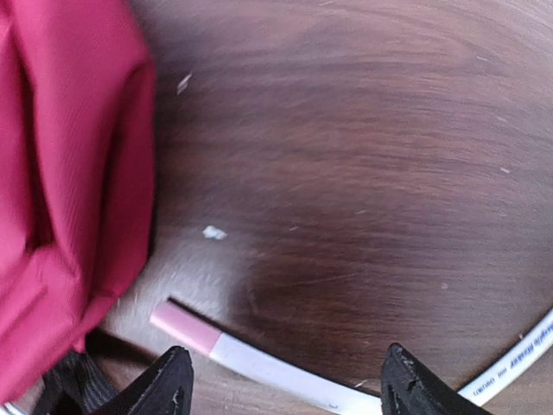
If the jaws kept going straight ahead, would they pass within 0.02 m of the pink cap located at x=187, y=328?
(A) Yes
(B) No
B
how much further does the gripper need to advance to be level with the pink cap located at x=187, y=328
0.022 m.
